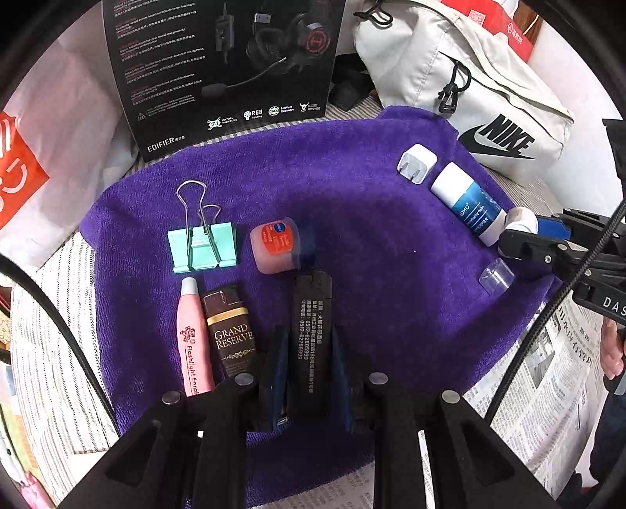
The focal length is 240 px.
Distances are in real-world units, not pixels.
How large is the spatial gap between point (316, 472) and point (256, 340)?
82mm

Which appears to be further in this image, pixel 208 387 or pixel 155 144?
pixel 155 144

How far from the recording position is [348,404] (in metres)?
0.07

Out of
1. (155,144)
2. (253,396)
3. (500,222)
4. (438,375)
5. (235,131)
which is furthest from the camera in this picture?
(235,131)

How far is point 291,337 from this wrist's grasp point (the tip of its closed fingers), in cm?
1.7

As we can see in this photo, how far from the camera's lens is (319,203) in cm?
16.9

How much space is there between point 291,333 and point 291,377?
0.02 metres

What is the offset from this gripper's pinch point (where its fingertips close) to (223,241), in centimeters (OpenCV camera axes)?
(-5.0, -5.2, 0.3)

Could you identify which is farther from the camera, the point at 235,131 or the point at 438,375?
the point at 235,131

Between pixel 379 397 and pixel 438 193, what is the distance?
18.1cm

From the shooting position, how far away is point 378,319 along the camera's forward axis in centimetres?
13.6

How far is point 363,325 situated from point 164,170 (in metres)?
0.17

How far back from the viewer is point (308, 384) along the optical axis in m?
0.11

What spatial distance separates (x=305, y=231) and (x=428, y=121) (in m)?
0.20

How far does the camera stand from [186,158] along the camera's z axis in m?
0.14

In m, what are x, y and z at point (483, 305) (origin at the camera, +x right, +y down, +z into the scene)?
(0.133, 0.026, 0.147)

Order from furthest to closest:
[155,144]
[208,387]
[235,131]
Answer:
1. [235,131]
2. [155,144]
3. [208,387]

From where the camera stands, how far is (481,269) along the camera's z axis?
162 mm

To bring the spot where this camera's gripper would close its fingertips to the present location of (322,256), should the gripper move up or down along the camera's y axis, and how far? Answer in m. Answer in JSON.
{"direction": "up", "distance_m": 0.044}

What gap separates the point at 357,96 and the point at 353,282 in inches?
10.60

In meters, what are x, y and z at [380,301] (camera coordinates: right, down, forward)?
(0.043, 0.018, 0.141)

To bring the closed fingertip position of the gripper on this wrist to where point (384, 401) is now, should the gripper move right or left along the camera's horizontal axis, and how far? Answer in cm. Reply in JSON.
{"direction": "right", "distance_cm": 2.5}

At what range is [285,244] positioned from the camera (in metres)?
0.13

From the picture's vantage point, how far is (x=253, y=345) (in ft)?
0.37

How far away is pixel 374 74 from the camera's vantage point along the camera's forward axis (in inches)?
8.77

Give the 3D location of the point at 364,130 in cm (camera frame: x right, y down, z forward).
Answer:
(4.9, -12.6, 18.4)
